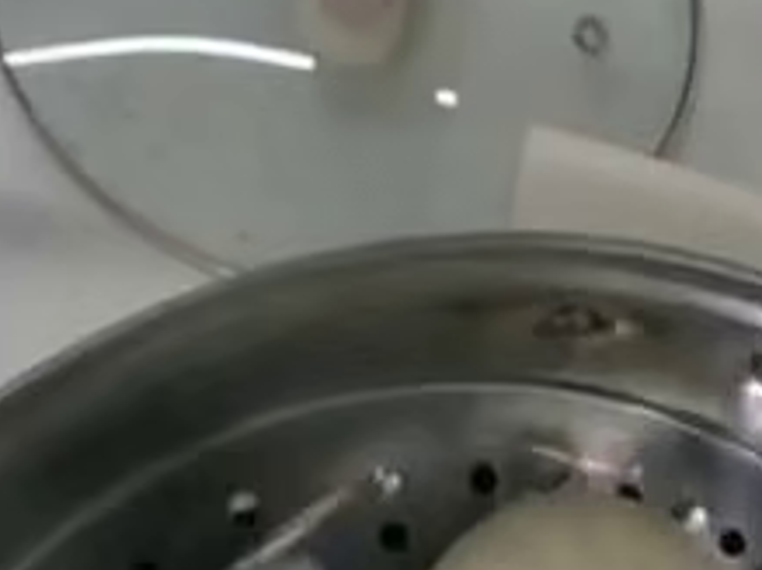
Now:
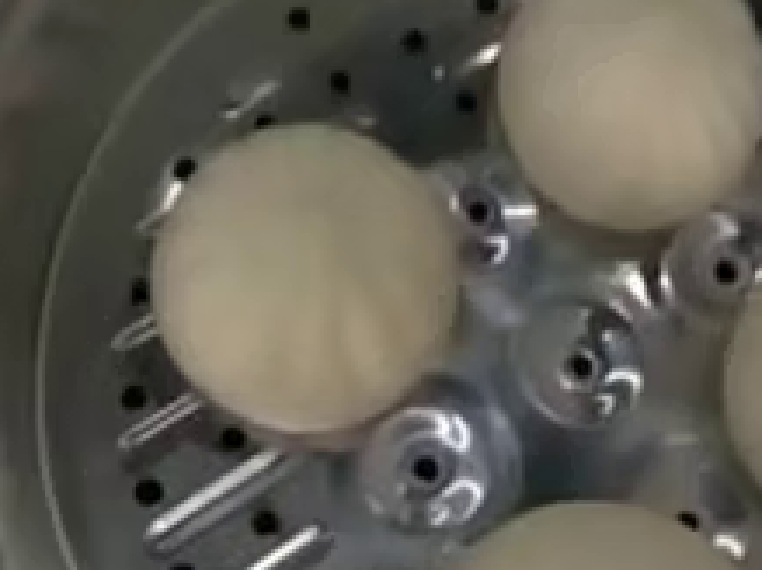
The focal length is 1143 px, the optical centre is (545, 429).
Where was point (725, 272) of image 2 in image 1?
out of view
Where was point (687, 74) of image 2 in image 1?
out of view
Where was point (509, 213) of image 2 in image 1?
out of view
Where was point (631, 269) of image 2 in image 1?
out of view
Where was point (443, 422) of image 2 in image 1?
out of view
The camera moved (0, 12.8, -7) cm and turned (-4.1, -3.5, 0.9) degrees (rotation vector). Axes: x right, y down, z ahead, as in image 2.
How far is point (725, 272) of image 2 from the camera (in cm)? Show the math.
Same point in image 1: out of view, so can't triangulate
Depth: about 32.0 cm
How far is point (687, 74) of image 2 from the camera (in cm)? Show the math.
Same point in image 1: out of view, so can't triangulate
Depth: about 28.6 cm
